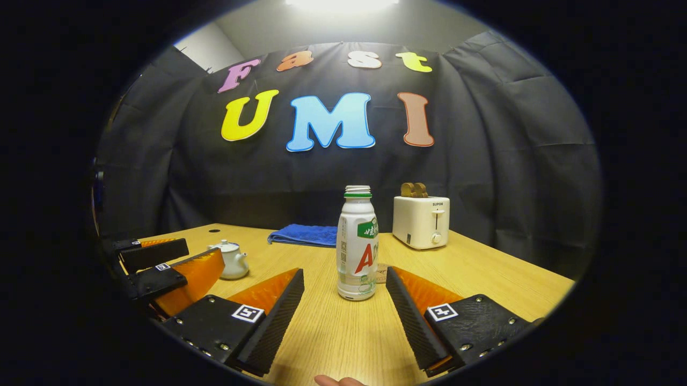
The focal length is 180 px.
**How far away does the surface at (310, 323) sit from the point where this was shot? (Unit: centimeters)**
15.8 cm

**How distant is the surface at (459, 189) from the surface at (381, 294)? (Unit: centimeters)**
61.6 cm

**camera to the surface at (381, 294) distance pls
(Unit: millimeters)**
231 mm

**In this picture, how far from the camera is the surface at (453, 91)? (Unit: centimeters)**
57.7 cm

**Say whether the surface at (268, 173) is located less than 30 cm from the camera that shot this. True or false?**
false

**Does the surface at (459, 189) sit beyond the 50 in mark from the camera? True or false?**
false

